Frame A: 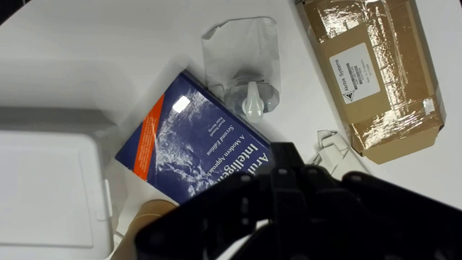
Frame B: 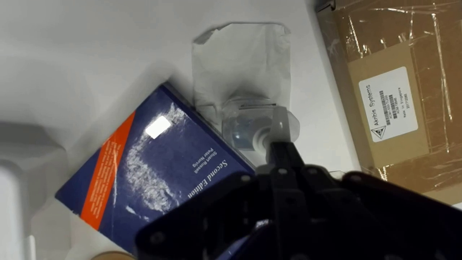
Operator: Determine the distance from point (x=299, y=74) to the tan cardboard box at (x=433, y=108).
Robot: 6.0 inches
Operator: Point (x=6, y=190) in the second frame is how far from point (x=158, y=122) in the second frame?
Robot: 5.5 inches
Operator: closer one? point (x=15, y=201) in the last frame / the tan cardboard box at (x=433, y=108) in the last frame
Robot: Point (x=15, y=201) in the last frame
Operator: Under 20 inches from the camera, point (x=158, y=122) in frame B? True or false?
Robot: True
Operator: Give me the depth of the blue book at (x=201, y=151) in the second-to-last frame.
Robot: 16.6 inches
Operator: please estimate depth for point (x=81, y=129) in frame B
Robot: 12.9 inches
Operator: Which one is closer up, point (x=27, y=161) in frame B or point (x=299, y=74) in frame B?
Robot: Point (x=27, y=161) in frame B
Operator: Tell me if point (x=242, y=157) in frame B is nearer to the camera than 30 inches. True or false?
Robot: True
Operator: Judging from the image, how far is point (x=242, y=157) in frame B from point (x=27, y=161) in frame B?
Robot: 8.3 inches
